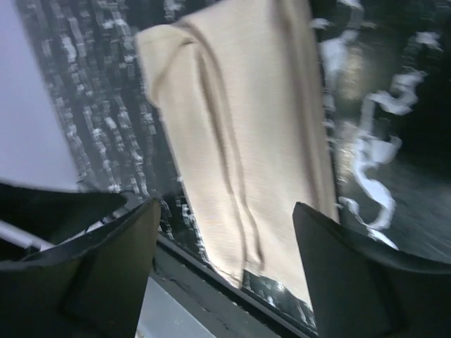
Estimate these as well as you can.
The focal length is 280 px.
<question>Check the distance from my fingertips to the large plain beige woven napkin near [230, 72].
[A] 458 millimetres [B] 51 millimetres [C] 221 millimetres [D] 107 millimetres</question>
<answer>D</answer>
